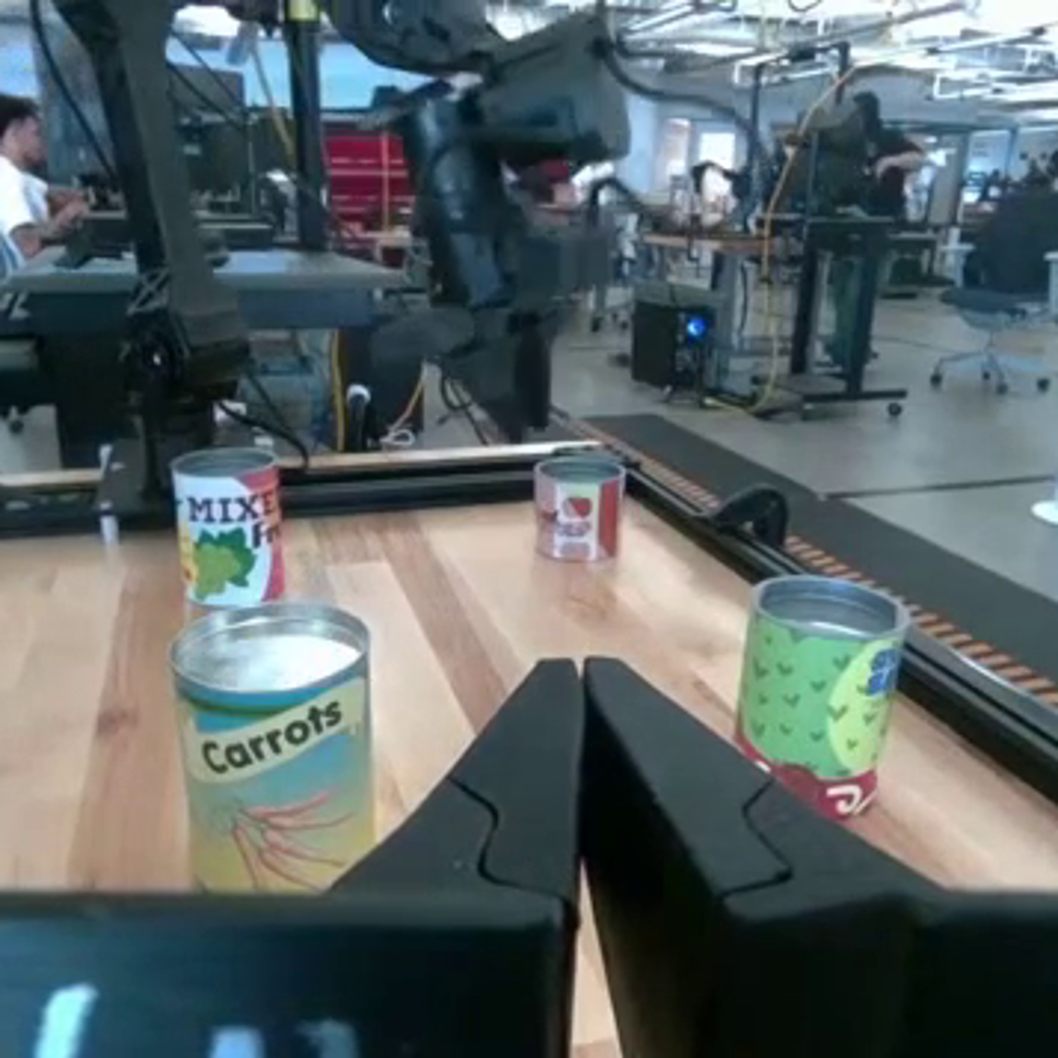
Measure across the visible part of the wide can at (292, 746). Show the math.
Real size ≈ 6.0 cm
Edge pixels: (181, 754), (367, 742)
Size in the image = sqrt((367 - 181)^2 + (754 - 742)^2) = 186 px
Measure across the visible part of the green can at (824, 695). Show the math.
Real size ≈ 5.8 cm
Edge pixels: (742, 680), (888, 708)
Size in the image = sqrt((888 - 742)^2 + (708 - 680)^2) = 149 px
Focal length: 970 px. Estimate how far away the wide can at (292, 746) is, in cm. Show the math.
Distance = focal length * real size / size in the image = 970 * 6.0 / 186 = 31.3 cm
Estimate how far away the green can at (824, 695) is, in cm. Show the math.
Distance = focal length * real size / size in the image = 970 * 5.8 / 149 = 37.8 cm
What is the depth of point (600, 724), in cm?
8.9
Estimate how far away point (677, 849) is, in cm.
7.0
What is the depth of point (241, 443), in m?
0.77
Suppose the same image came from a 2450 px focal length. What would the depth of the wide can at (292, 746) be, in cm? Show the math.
Distance = focal length * real size / size in the image = 2450 * 6.0 / 186 = 79.0 cm
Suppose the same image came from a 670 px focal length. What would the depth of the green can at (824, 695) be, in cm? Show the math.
Distance = focal length * real size / size in the image = 670 * 5.8 / 149 = 26.1 cm
